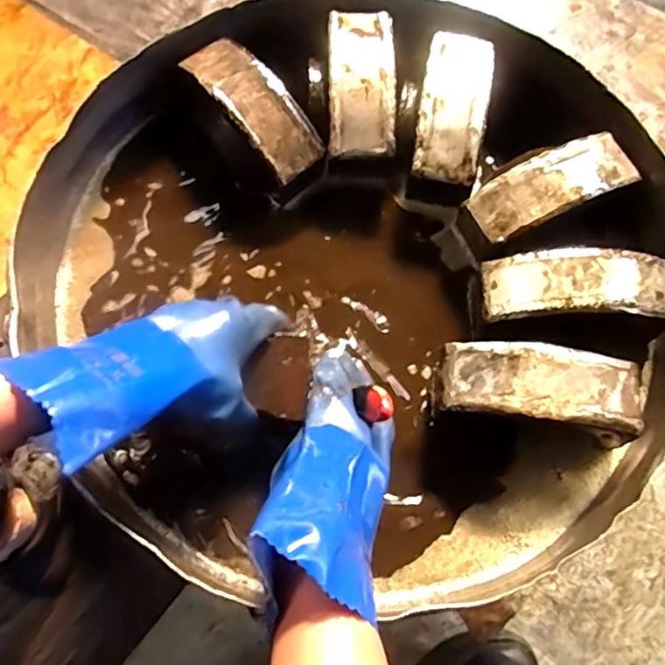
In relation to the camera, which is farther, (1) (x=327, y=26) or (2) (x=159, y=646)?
(2) (x=159, y=646)

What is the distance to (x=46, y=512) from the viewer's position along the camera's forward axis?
0.676 meters

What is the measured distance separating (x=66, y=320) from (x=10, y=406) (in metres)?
0.198

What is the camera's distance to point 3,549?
619mm

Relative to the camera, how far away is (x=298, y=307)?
0.538 metres

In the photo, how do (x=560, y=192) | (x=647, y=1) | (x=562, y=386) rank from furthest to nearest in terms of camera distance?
1. (x=647, y=1)
2. (x=560, y=192)
3. (x=562, y=386)

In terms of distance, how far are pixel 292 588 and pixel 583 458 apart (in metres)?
0.290

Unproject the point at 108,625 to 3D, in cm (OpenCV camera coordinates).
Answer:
(-27.5, 36.0, 71.4)

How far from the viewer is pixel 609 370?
0.453 metres

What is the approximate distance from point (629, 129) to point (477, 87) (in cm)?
14.3

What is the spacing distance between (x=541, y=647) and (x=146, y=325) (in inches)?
23.99

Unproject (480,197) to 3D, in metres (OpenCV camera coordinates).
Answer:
(0.132, -0.120, 0.515)

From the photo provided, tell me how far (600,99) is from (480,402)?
312 millimetres

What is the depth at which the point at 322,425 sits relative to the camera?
397 mm

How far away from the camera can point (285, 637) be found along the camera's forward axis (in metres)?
0.318

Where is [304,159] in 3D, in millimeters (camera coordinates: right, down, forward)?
(-25, -157, 526)

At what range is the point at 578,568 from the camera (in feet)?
2.359

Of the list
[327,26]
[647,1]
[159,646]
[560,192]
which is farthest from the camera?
[647,1]

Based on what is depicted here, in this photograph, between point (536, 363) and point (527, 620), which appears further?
point (527, 620)

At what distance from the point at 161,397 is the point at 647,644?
0.677 m

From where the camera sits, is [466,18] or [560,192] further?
[466,18]

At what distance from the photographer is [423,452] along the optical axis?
50.3 centimetres

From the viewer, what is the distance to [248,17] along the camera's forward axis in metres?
0.553
